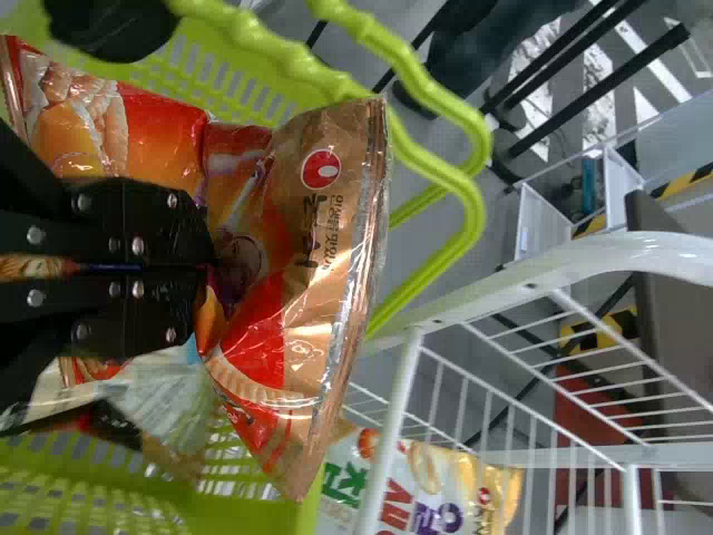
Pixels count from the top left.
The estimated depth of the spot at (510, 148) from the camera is 2.22 metres.
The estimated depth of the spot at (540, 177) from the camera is 2.33 metres.
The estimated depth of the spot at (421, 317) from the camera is 0.30 metres.
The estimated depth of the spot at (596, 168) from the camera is 2.37 metres.
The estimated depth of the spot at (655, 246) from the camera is 0.20 metres.
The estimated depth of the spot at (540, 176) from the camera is 2.33 metres.
